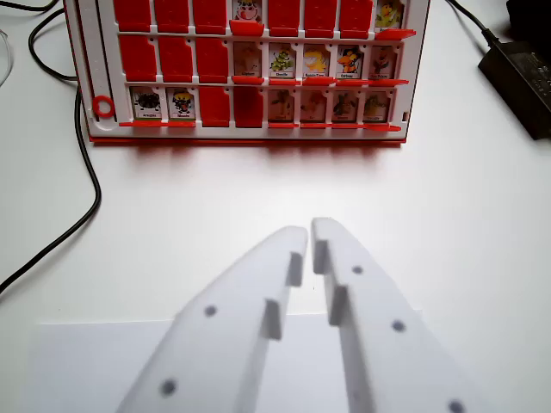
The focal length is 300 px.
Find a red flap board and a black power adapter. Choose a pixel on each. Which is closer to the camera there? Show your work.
Red flap board: pixel (175, 53), depth ≈ 26.1 cm
Black power adapter: pixel (513, 66), depth ≈ 33.6 cm
Comparison: 26.1 < 33.6
Closer: red flap board
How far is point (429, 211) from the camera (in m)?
0.278
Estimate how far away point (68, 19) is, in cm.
24.3
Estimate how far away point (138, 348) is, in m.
0.211
